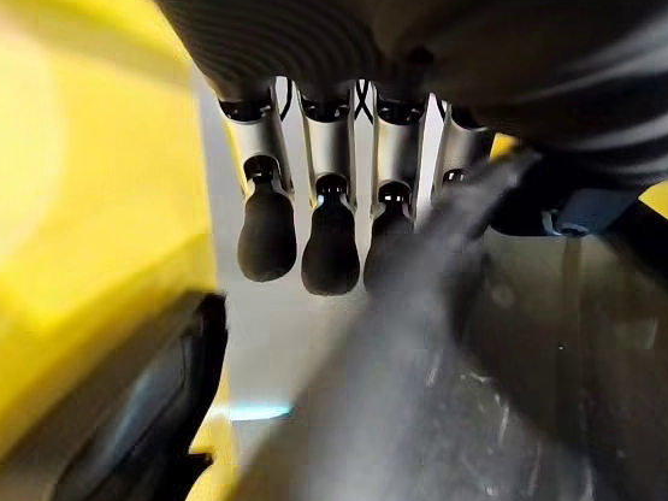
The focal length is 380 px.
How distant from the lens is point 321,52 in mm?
70

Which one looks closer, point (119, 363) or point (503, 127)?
point (503, 127)

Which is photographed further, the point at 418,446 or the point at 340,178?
the point at 340,178

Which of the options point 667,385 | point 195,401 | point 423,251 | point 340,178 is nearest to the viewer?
point 667,385

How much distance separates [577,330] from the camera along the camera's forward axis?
0.247ft

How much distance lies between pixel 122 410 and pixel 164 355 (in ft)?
0.057

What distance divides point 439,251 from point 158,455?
0.087 metres

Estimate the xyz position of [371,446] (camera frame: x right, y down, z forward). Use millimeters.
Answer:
(6, 33, 61)

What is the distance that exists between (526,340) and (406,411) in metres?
0.030

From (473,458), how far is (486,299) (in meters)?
0.031

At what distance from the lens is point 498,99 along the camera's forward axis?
0.205ft

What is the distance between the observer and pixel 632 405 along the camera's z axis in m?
0.061

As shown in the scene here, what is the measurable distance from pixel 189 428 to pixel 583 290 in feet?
0.357

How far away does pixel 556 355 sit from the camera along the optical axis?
0.073 m

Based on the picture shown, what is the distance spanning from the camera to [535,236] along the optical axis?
0.094 m

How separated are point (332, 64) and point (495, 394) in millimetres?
68

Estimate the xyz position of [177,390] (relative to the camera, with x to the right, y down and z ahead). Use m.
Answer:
(-0.044, 0.040, 0.106)

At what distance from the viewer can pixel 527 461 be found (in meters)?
0.060

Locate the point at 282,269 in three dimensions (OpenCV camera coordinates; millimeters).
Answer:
(-19, 7, 141)

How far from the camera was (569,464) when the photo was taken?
60mm

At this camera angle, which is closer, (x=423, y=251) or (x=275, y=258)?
(x=423, y=251)

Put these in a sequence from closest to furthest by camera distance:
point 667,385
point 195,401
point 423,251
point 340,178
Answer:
point 667,385
point 423,251
point 195,401
point 340,178

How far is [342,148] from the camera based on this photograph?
0.147m
